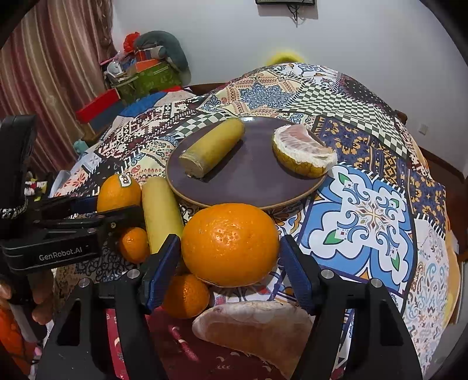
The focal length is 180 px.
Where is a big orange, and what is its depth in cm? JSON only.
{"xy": [230, 242], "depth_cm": 9.8}
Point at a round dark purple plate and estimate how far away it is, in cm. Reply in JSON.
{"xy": [251, 176], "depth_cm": 19.7}
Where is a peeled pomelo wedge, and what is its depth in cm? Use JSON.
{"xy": [294, 148], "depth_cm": 17.5}
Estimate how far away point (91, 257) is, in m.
0.090
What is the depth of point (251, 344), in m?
0.085
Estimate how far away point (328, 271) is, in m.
0.071
